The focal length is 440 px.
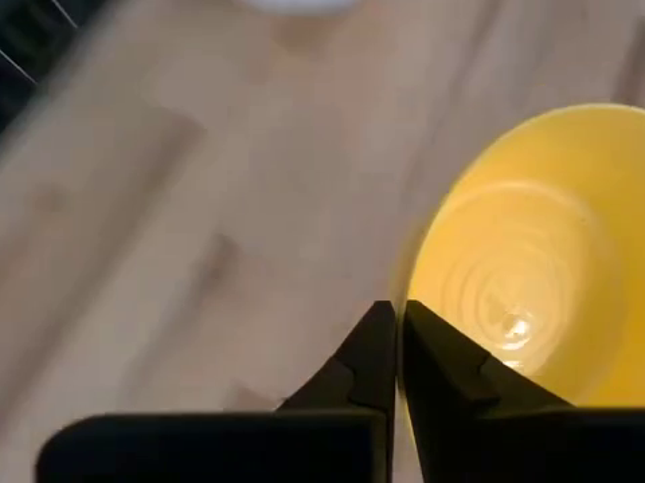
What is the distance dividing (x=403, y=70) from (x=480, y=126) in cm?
6.2

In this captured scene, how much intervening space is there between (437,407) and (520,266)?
94 mm

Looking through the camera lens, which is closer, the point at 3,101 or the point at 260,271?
the point at 260,271

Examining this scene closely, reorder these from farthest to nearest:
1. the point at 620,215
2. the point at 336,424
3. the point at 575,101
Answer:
the point at 575,101 > the point at 620,215 > the point at 336,424

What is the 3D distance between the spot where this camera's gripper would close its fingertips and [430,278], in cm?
3.8

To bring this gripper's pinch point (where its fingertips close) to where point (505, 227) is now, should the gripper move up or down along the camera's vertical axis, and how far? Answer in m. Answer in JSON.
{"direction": "up", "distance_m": 0.024}

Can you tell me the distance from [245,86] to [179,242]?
0.106 m

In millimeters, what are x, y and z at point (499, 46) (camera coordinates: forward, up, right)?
(282, 131, 118)

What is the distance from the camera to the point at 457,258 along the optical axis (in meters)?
0.143

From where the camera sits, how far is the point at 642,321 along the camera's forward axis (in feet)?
0.482

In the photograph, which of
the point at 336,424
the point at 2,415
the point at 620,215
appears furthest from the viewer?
the point at 2,415

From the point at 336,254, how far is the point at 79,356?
0.142 metres

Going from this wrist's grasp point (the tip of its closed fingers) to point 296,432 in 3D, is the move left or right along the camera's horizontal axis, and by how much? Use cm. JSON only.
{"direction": "left", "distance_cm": 2.2}

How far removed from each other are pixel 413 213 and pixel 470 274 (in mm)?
108

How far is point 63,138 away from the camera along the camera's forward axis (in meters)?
0.271

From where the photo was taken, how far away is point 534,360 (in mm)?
149

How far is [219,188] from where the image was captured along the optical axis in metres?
0.258

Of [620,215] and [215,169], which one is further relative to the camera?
[215,169]

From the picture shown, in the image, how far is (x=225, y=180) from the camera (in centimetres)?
26.0

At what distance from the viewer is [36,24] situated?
9.98 inches

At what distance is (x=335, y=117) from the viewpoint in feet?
0.885

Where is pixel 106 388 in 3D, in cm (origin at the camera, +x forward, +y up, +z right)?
(22.8, -7.4, -10.8)

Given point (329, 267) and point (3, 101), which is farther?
point (3, 101)

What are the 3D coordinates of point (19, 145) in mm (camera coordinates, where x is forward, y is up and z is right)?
(271, 56, -177)

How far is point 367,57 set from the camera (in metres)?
0.282

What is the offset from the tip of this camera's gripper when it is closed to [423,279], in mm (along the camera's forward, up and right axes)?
(34, 6, 14)

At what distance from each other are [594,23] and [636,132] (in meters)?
0.230
